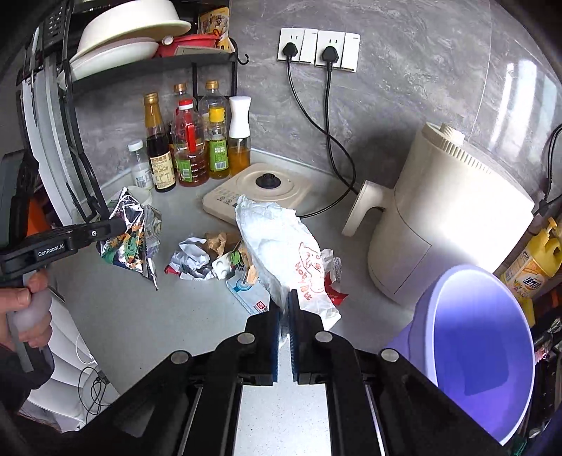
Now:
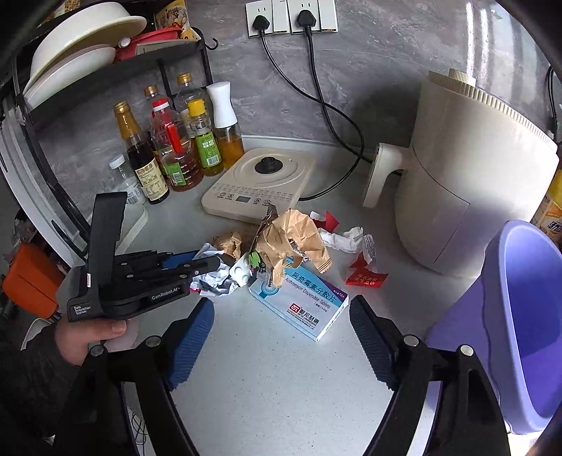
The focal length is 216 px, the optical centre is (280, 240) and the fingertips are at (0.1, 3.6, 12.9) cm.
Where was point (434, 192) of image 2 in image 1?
[402, 231]
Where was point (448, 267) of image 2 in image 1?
[406, 301]
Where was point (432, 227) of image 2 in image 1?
[396, 262]
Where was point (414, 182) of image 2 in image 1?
[388, 220]
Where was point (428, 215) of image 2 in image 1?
[394, 250]
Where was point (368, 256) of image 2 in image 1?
[334, 276]
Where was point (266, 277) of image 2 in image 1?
[242, 274]
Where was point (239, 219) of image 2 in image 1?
[231, 223]
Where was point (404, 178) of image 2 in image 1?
[383, 215]
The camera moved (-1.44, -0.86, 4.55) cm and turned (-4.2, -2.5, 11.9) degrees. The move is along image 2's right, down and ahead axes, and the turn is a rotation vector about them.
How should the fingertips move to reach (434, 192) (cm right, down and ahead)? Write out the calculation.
In image 1: (402, 231)
Lens distortion: too large to triangulate
Depth: about 19.6 cm
Right of the camera: about 17.5 cm
Down from the camera: about -5.5 cm
Offset = (right, down, depth) - fingertips = (17.5, -5.5, 19.6) - (0.1, 3.6, 12.9) = (17.4, -9.1, 6.7) cm
Between the fingers? no
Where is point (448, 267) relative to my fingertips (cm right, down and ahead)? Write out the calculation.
In image 1: (406, 301)
Lens distortion: too large to triangulate
Depth: about 23.5 cm
Right of the camera: about 23.5 cm
Down from the camera: about 3.8 cm
Offset = (right, down, depth) - fingertips = (23.5, 3.8, 23.5) - (0.1, 3.6, 12.9) = (23.4, 0.2, 10.6) cm
Between the fingers? no
